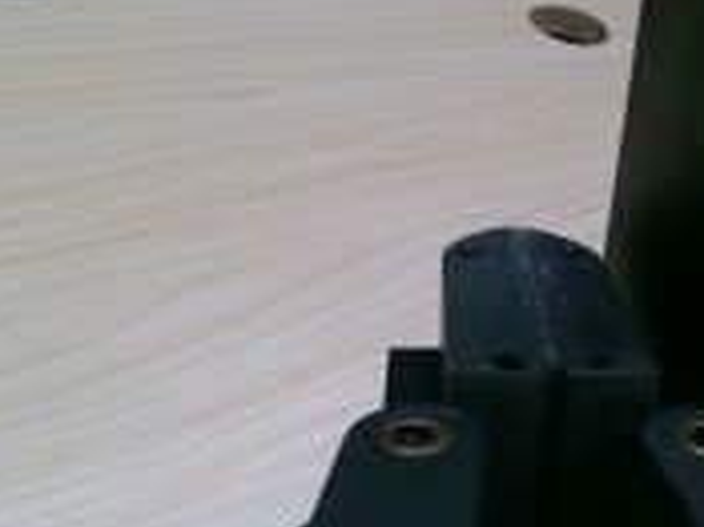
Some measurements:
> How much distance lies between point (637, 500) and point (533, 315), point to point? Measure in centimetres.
It's about 2.4 centimetres.
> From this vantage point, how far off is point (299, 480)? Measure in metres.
Close to 0.263 metres.
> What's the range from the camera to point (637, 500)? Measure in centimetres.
Looks like 7.5 centimetres.
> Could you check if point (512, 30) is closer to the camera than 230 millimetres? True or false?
False.
